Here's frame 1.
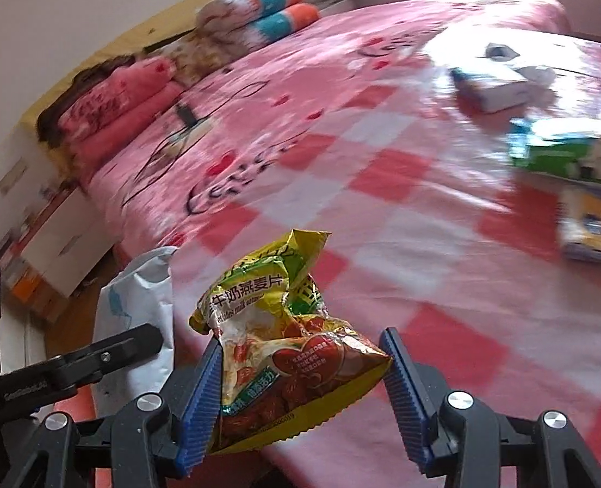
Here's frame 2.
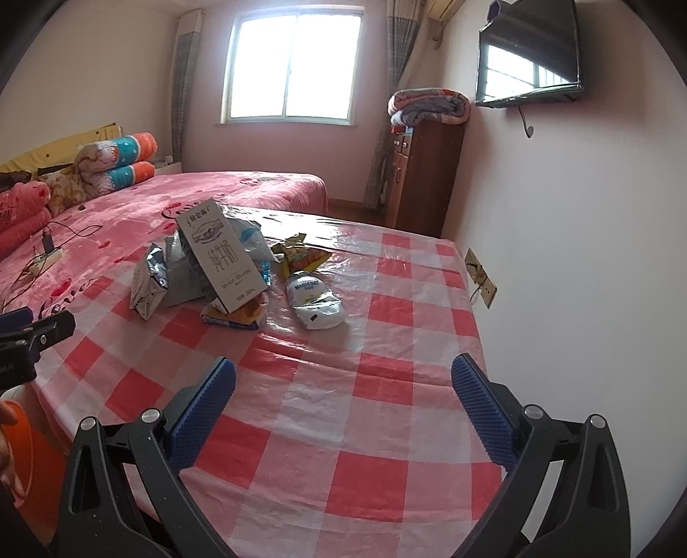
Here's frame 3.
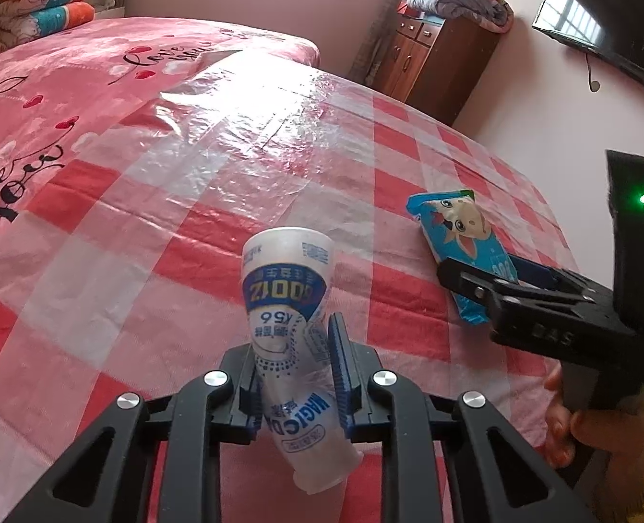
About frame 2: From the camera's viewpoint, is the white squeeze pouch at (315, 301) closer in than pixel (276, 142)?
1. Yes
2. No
1

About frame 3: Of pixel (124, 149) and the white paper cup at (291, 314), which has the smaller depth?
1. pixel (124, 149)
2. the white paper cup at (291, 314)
2

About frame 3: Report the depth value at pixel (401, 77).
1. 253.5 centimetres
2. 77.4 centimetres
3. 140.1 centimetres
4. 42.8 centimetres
3

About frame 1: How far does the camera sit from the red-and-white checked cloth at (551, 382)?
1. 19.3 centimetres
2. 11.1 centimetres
2

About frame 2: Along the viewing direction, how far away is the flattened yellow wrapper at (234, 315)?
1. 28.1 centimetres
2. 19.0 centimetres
1

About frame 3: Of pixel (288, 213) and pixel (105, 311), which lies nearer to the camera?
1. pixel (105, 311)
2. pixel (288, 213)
1

